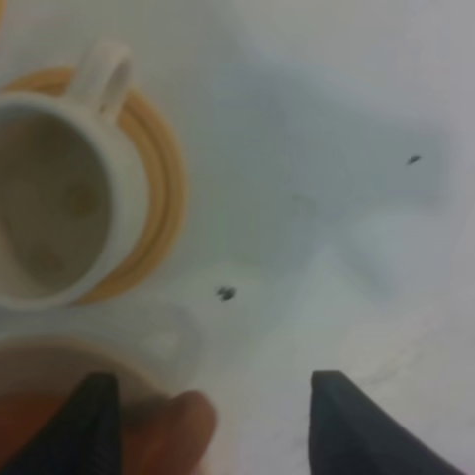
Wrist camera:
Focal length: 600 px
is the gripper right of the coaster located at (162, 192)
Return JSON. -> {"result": true}
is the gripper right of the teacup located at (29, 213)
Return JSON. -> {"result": true}
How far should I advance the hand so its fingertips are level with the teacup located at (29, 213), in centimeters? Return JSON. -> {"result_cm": 9.0}
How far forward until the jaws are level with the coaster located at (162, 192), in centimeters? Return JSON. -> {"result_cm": 9.0}
